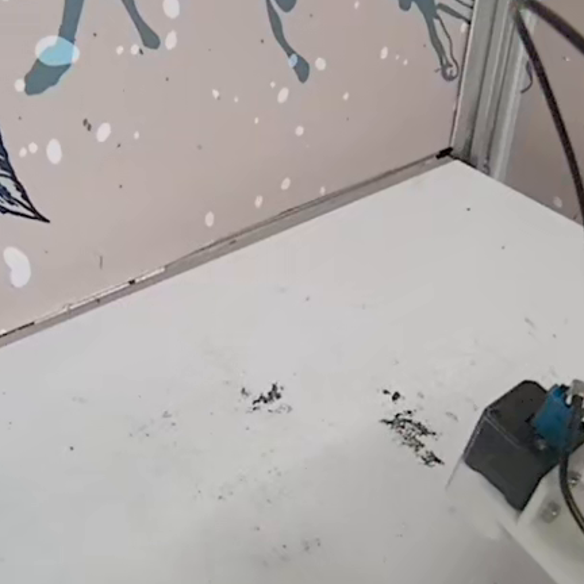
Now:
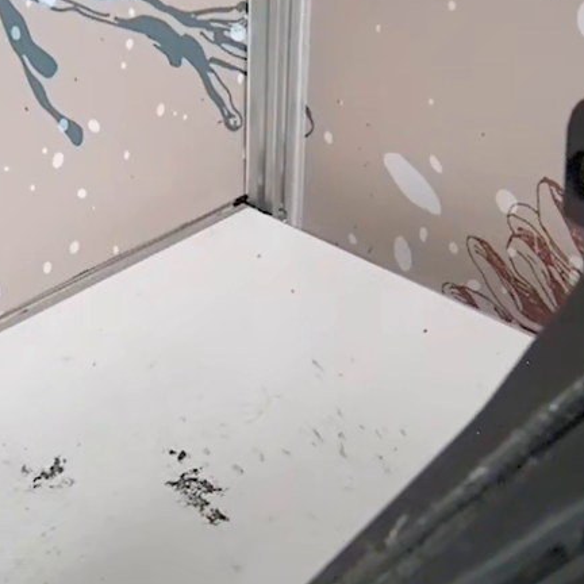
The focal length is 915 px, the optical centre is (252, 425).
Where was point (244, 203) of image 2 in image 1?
[449, 155]
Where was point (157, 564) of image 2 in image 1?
[374, 496]
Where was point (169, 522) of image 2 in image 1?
[385, 458]
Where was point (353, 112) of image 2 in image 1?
[578, 70]
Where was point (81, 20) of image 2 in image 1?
out of view
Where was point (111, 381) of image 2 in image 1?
[324, 317]
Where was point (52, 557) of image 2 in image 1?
[272, 477]
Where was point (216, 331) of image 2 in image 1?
[427, 280]
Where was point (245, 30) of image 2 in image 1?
out of view
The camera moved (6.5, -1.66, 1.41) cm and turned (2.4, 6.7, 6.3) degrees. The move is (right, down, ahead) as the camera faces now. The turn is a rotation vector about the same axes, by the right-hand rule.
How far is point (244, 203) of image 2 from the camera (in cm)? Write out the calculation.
Same point in image 1: (449, 155)
Lens distortion: small, but non-square pixels can throw off triangulation
Depth by eye: about 87.4 cm
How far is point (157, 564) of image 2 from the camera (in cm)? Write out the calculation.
Same point in image 1: (374, 496)
Lens distortion: small, but non-square pixels can throw off triangulation
Depth by eye: about 49.9 cm
